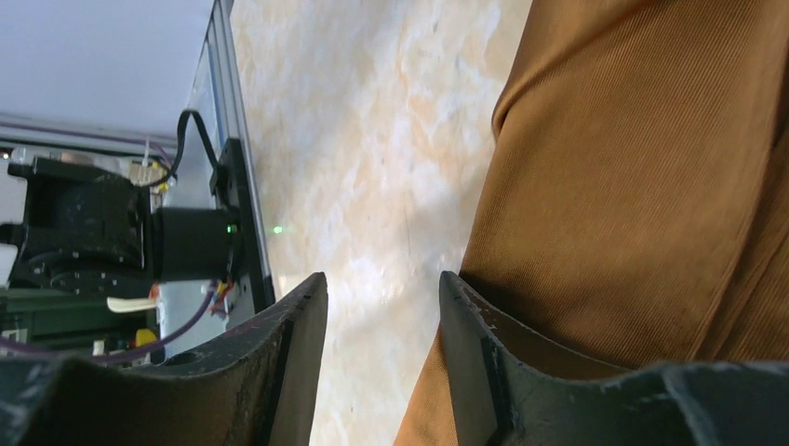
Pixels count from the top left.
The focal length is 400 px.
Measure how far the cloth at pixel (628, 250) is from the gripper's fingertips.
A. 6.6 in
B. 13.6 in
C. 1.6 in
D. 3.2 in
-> D
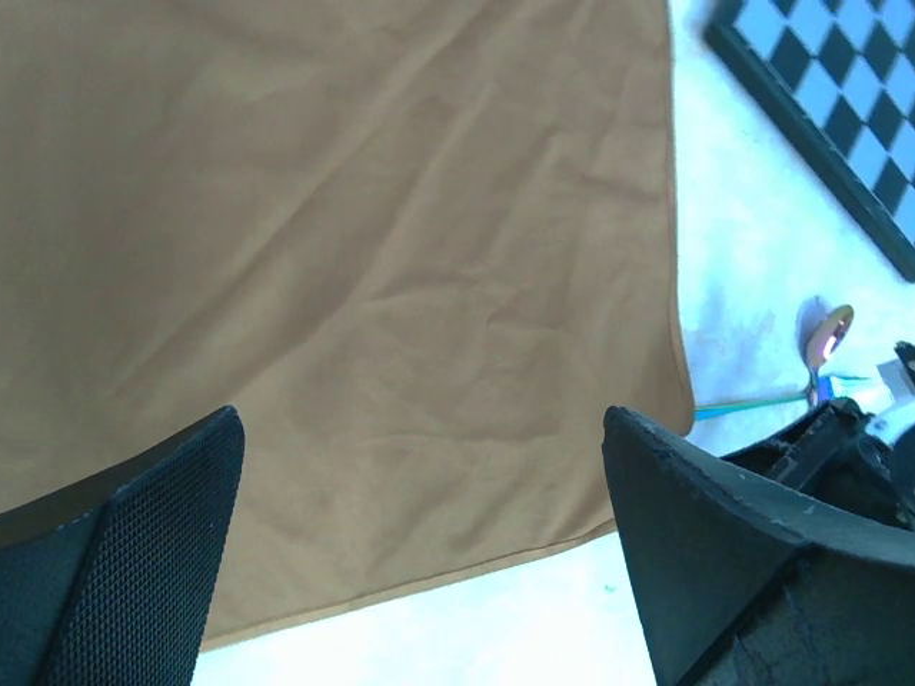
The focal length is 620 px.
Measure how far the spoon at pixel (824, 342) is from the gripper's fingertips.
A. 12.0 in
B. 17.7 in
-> B
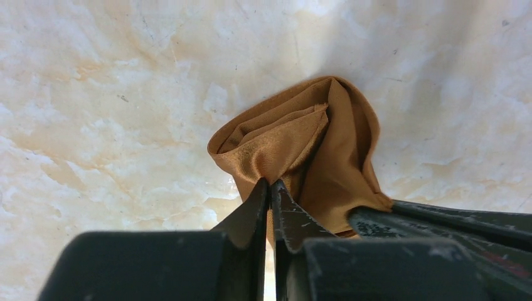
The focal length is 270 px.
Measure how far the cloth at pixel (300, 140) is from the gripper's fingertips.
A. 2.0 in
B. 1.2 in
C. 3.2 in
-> B
